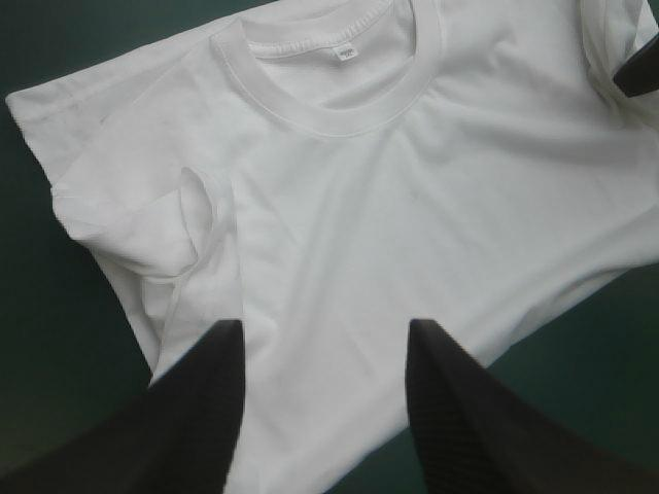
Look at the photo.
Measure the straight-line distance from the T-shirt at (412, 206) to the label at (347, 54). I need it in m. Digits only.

0.130

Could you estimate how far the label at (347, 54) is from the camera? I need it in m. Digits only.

0.399

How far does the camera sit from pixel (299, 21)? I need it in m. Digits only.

0.401

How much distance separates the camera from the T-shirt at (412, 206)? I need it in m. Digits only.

0.383

